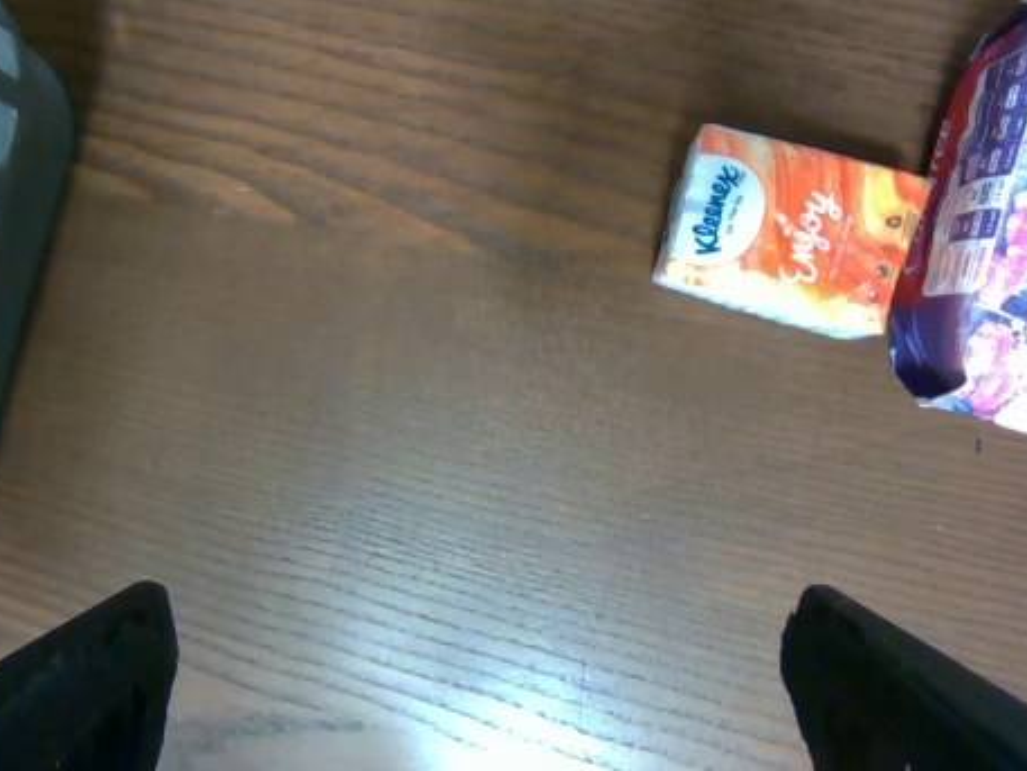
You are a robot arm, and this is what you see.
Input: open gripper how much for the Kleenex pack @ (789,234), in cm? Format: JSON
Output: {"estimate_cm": 7.4}
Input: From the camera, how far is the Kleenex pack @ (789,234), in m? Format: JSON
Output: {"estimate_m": 0.230}
